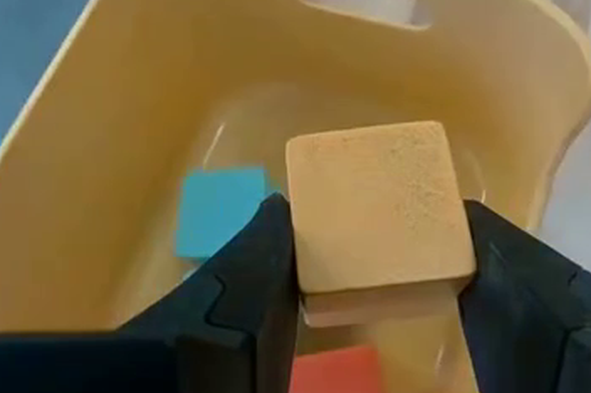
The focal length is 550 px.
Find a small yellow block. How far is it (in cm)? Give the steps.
Position in the image: (381, 227)
Endpoints: (370, 129), (392, 315)
Size in the image = sqrt((392 - 370)^2 + (315 - 129)^2) = 187 px
True size ≈ 3.3 cm
Depth = focal length * true size / size in the image = 550 * 3.3 / 187 = 9.7 cm
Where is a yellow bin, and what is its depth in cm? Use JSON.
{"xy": [207, 68], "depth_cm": 20.3}
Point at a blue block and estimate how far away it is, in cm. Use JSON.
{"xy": [225, 193], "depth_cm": 17.5}
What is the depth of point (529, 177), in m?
0.169
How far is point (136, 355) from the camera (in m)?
0.035
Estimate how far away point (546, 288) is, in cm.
7.0
